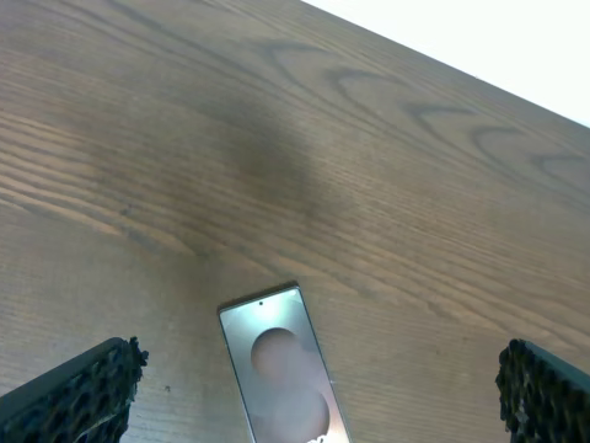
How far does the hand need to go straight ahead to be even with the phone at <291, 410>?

around 16.1 cm

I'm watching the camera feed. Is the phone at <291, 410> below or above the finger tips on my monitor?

below

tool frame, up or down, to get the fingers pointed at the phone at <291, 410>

down

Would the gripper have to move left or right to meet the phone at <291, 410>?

left

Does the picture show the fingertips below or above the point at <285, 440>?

above

